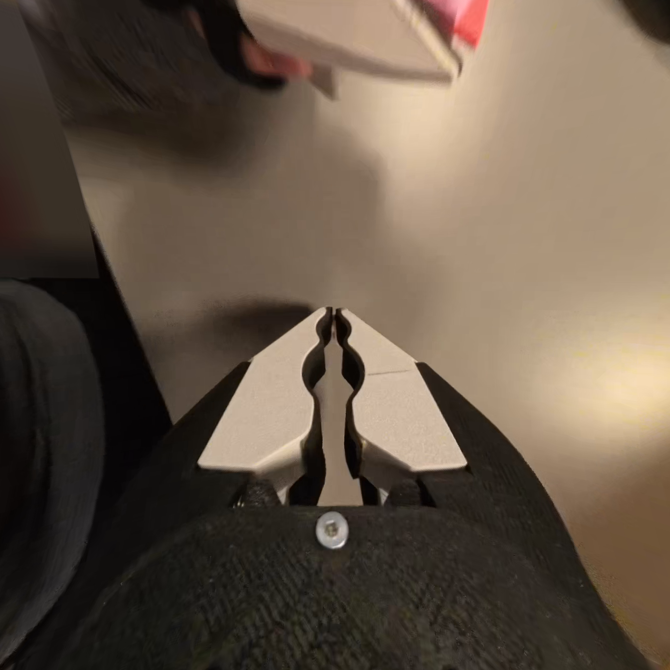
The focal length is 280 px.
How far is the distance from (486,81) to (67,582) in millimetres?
464

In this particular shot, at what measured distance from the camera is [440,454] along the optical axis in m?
0.067

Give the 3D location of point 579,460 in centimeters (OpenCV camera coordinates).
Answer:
(12.8, 6.6, 14.7)

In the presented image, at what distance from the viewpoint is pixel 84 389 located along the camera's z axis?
9.63 inches

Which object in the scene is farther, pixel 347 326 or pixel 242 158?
pixel 242 158

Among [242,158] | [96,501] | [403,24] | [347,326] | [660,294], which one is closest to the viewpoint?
[403,24]

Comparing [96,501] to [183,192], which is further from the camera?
[96,501]

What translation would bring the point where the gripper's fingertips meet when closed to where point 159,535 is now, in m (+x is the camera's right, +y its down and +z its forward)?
(-0.033, 0.051, -0.100)

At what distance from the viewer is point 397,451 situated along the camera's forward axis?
0.068 meters

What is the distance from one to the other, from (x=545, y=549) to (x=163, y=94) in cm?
26.4

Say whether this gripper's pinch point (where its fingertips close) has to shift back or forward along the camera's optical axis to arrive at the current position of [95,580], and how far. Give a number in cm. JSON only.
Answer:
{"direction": "back", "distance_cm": 10.6}

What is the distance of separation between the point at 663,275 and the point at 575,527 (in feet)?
0.457

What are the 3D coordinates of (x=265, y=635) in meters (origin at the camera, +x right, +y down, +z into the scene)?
(-0.010, 0.042, 0.039)

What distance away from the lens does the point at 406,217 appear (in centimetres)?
16.8

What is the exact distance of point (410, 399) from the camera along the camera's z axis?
0.082 metres

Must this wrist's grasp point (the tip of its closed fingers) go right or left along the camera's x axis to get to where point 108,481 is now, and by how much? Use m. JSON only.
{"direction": "left", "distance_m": 0.189}

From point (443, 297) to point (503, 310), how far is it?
33 mm

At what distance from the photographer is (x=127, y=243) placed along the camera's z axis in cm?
19.3

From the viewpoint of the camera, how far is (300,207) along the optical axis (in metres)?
0.177

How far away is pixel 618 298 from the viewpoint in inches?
5.89

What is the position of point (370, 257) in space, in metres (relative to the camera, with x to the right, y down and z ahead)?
(0.022, -0.047, 0.170)

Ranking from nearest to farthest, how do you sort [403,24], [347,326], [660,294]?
[403,24] < [347,326] < [660,294]

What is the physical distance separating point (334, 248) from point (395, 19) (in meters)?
0.106

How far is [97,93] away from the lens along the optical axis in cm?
17.8

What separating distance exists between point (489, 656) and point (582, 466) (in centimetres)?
15.6

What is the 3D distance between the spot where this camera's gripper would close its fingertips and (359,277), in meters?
0.031

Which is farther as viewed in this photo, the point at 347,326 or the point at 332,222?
the point at 332,222
